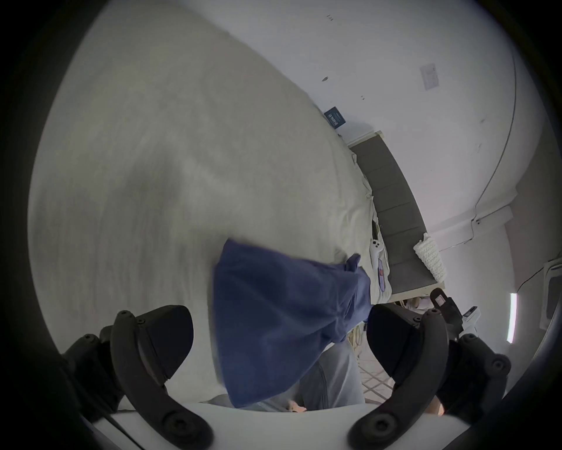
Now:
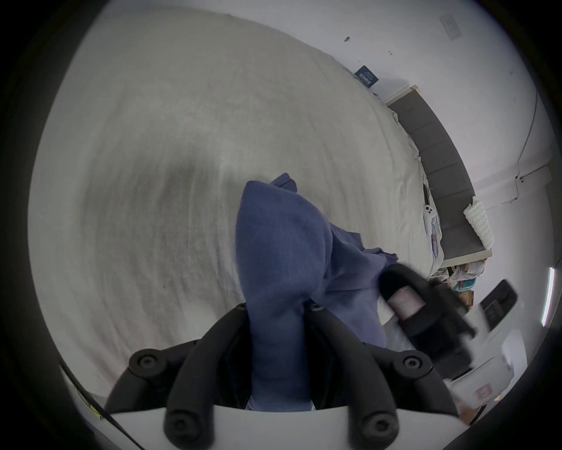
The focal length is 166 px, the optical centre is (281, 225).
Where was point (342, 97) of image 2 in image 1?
[298, 125]
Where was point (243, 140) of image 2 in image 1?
[174, 126]
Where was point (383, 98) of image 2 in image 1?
[347, 141]
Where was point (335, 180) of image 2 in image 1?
[260, 185]
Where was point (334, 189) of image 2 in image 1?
[256, 192]
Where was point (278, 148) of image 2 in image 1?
[205, 141]
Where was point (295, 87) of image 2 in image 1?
[250, 102]
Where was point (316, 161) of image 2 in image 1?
[243, 162]
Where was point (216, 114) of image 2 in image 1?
[162, 102]
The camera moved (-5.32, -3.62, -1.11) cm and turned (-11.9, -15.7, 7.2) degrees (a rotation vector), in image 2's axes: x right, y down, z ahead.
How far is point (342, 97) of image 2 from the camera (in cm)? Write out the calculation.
In image 1: (298, 125)
Lens distortion: too large to triangulate
Depth ≈ 34.0 cm
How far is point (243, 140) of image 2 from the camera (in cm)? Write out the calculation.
In image 1: (174, 126)
Lens distortion: too large to triangulate
Depth ≈ 14.8 cm
